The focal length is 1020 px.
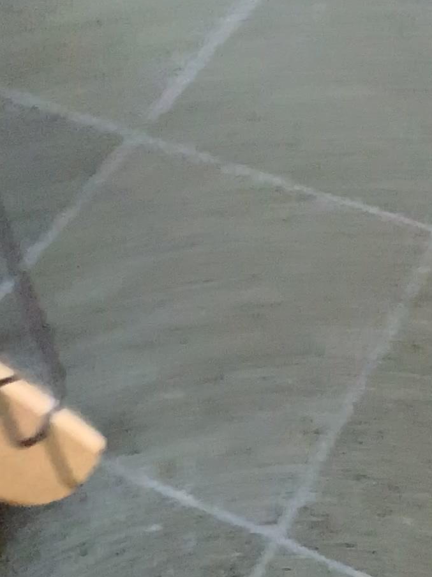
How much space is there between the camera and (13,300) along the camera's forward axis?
187cm

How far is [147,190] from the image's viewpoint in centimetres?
203

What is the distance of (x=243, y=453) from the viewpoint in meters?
1.61

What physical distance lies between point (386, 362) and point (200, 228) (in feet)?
1.53

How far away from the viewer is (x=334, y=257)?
1864 millimetres

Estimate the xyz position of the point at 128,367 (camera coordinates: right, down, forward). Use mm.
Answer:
(-147, 133, 1742)

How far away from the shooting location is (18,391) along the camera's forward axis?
5.69 feet

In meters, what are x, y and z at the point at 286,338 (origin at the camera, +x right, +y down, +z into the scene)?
(0.12, 0.09, 1.75)

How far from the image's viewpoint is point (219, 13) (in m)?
2.39

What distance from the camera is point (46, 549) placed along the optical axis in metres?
1.53

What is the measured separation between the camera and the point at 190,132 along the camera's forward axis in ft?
6.97

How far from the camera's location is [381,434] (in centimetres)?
161

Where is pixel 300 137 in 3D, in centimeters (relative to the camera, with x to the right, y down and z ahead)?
(17, -31, 208)
